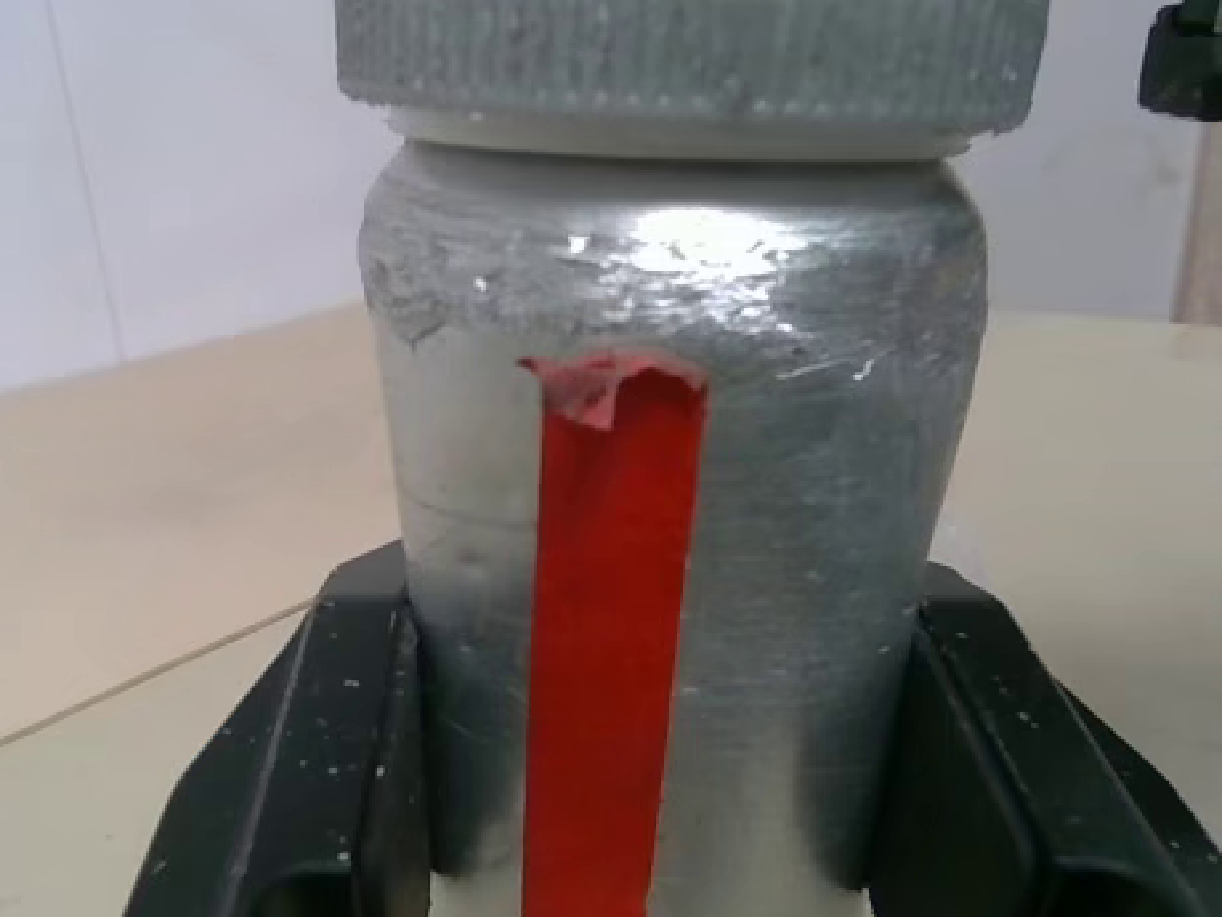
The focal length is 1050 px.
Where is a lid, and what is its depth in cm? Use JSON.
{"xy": [692, 35], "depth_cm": 5.6}
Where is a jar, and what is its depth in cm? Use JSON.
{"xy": [668, 639], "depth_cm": 6.4}
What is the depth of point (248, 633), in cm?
32.0
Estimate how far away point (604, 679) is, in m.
0.06
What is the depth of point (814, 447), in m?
0.06
